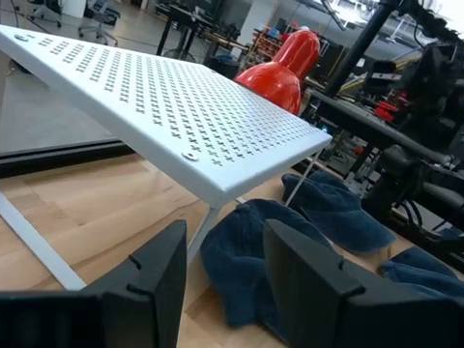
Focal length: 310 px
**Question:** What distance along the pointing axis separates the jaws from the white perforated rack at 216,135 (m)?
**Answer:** 0.120

